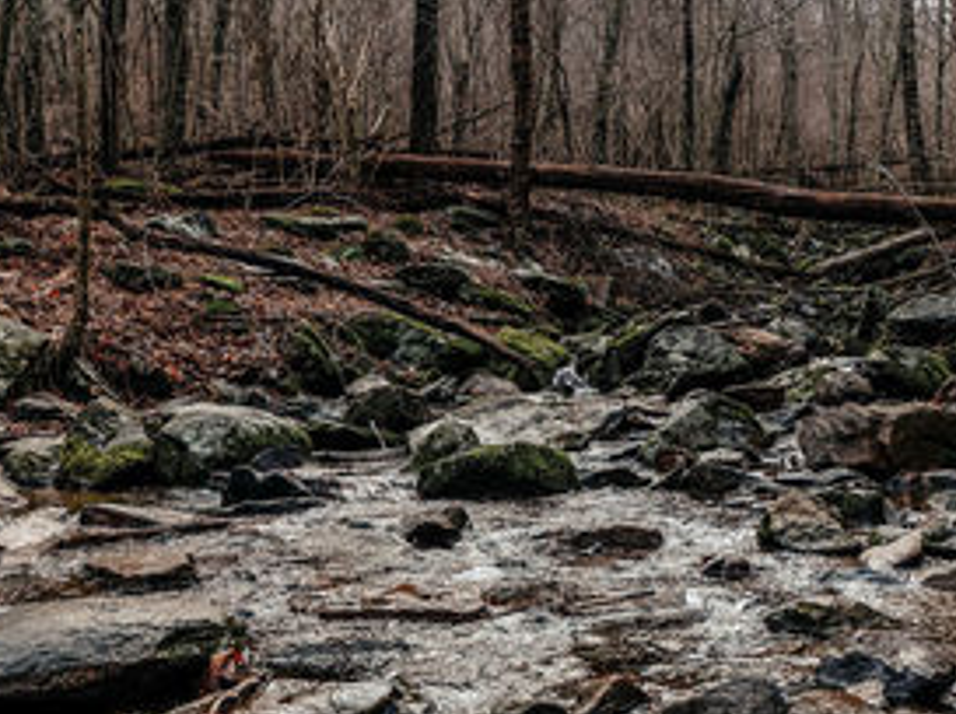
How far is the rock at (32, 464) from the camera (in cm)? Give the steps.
Edge pixels: (0, 460), (60, 460)
Physical size ~ 34.9 cm
Size in the image = 60 - 0 = 60 px
Focal length ~ 1050 px
Distance = focal length * physical size / size in the image = 1050 * 34.9 / 60 = 610.8 cm
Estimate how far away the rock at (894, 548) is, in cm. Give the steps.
Edge pixels: (862, 564), (926, 536)
Physical size ~ 28.9 cm
Size in the image = sqrt((926 - 862)**2 + (564 - 536)**2) = 70 px
Distance = focal length * physical size / size in the image = 1050 * 28.9 / 70 = 433.5 cm
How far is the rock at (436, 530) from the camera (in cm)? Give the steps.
Edge pixels: (401, 534), (470, 523)
Physical size ~ 32.7 cm
Size in the image = sqrt((470 - 401)**2 + (534 - 523)**2) = 70 px
Distance = focal length * physical size / size in the image = 1050 * 32.7 / 70 = 490.5 cm
